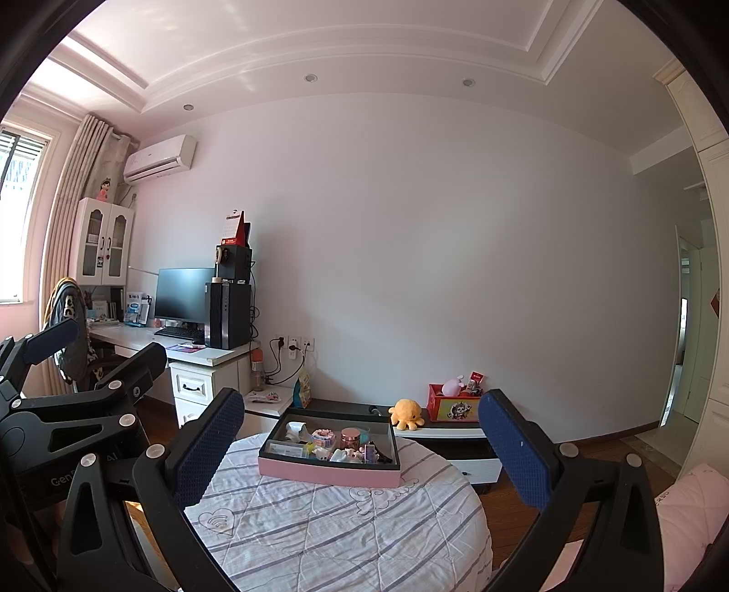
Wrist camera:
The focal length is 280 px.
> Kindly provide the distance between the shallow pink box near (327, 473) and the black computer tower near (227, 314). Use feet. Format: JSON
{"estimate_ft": 3.9}
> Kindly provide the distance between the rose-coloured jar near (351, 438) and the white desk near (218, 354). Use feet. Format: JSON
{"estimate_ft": 3.3}
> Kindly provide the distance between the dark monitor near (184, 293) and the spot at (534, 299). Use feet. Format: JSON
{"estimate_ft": 7.6}
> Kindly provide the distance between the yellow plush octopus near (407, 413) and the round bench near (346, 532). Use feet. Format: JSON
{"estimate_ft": 3.6}
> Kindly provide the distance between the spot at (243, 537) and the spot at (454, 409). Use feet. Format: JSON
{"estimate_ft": 4.5}
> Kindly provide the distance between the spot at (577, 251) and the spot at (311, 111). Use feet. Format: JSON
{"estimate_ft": 7.2}
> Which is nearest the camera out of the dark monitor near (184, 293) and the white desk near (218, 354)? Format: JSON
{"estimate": "white desk"}
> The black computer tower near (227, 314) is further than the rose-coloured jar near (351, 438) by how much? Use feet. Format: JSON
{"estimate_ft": 2.7}
